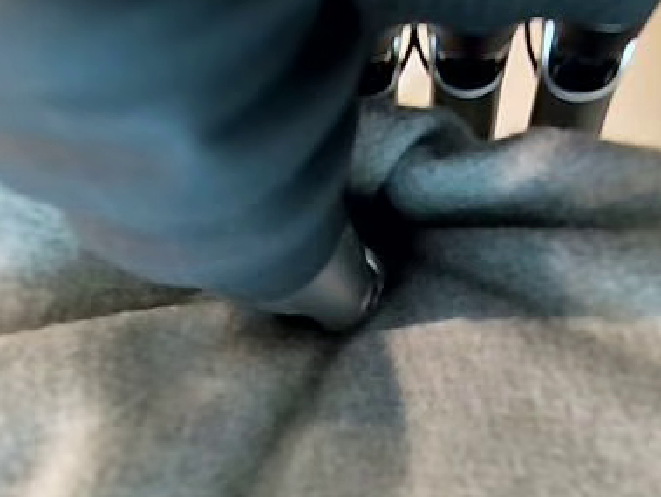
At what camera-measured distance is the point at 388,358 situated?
0.081 meters

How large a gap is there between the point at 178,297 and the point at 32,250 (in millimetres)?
22

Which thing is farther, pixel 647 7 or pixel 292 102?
pixel 647 7

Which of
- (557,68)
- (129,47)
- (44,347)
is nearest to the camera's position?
(129,47)

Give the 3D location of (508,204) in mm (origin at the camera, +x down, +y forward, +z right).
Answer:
(-6, 86, 28)

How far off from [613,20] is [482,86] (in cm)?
2.7

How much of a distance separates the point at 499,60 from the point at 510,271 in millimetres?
45

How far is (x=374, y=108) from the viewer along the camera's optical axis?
90mm

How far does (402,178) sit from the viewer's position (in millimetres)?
90

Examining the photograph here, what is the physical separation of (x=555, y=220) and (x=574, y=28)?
29mm

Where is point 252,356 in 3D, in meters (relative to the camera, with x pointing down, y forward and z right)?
(0.016, 0.081, -0.012)

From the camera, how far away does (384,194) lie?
0.091 meters

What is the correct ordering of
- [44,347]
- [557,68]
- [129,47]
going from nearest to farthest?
[129,47]
[44,347]
[557,68]

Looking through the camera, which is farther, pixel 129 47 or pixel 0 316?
pixel 0 316

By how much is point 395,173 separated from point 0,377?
6.5cm

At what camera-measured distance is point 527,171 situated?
0.084 metres

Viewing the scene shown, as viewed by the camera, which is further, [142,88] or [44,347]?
[44,347]

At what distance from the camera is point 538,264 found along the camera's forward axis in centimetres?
8.1

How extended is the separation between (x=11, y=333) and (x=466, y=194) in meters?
0.072

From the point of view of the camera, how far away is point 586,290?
78 millimetres

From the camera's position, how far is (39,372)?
7.5 cm

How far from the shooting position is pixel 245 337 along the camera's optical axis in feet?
0.270

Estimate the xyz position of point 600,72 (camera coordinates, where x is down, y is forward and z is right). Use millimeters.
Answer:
(-30, 100, 47)
